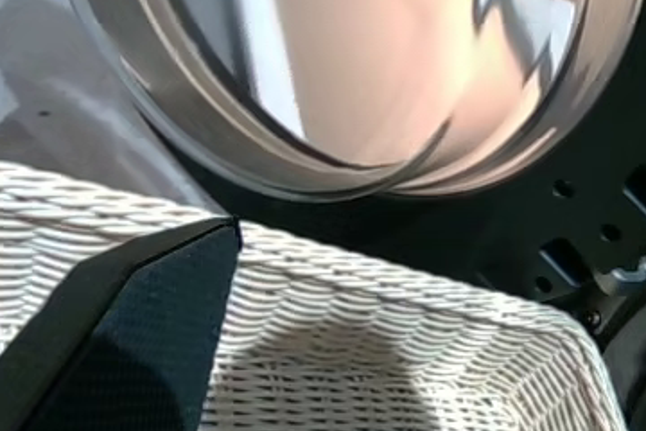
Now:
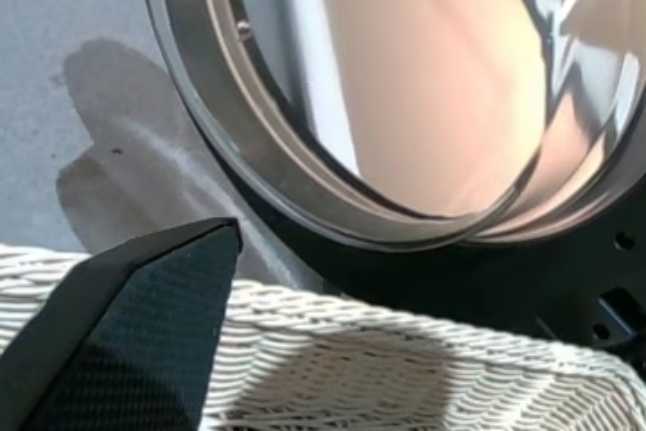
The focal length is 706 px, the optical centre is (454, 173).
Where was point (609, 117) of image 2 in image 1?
[544, 55]
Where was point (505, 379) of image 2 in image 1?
[446, 328]
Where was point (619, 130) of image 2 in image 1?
[555, 69]
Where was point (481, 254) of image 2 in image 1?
[413, 207]
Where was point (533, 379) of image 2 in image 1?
[476, 330]
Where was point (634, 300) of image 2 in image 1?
[576, 251]
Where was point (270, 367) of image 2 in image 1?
hidden
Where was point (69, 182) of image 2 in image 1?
out of view
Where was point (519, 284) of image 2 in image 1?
[459, 237]
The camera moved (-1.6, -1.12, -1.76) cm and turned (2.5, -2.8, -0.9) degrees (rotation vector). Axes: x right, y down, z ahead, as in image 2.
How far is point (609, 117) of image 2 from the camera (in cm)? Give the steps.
Same point in image 1: (544, 55)
Lens distortion: small
Corrected for the turn = (544, 55) rotated by (-2.5, 2.8, 0.9) degrees = (580, 87)
Shift in y = 87 - 117 = -30 px
Pixels from centre = 87 - 173 = -86 px
Depth = (focal length × move down - pixels from centre × move ahead) / shift = (706 × (-1.12) - (-86) × (-1.76)) / (-30) = (-790.72 - 151.36) / (-30) = -942.08 / (-30) = 31.4 cm
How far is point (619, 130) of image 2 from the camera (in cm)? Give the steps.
Same point in image 1: (555, 69)
Lens distortion: small
Corrected for the turn = (555, 69) rotated by (-2.5, 2.8, 0.9) degrees = (591, 101)
Shift in y = 101 - 130 = -29 px
Pixels from centre = 101 - 173 = -72 px
Depth = (focal length × move down - pixels from centre × move ahead) / shift = (706 × (-1.12) - (-72) × (-1.76)) / (-29) = (-790.72 - 126.72) / (-29) = -917.44 / (-29) = 31.6 cm
